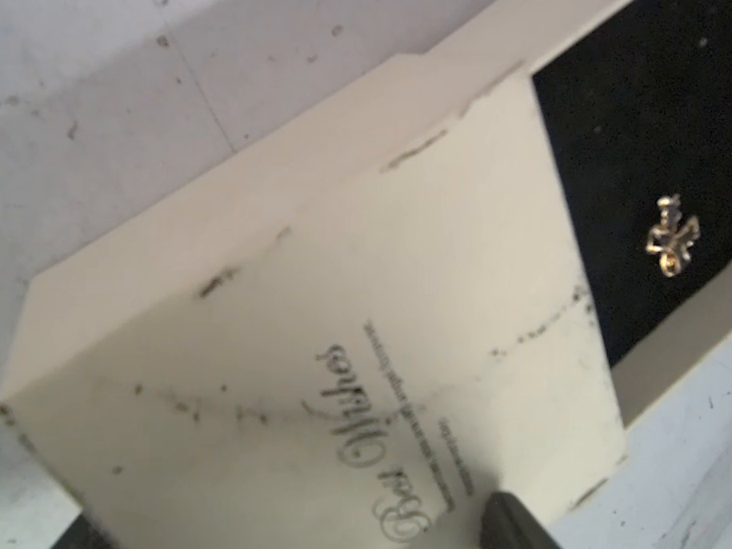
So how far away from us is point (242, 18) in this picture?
Roughly 0.084 m from the viewpoint.
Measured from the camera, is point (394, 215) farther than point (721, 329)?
No.
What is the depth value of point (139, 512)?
Around 0.069 m.
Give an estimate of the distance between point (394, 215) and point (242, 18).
Just about 0.042 m.
